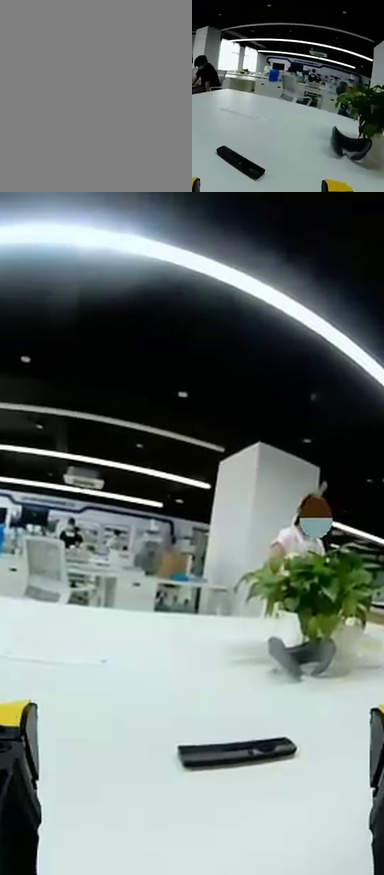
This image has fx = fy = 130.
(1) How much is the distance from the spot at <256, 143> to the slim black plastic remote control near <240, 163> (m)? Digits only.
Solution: 0.13
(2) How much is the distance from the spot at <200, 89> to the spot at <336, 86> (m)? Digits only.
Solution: 3.23
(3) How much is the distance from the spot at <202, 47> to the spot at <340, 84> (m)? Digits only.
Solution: 4.10
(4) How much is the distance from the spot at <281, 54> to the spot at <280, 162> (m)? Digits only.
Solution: 5.82
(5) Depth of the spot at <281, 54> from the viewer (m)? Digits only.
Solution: 5.76
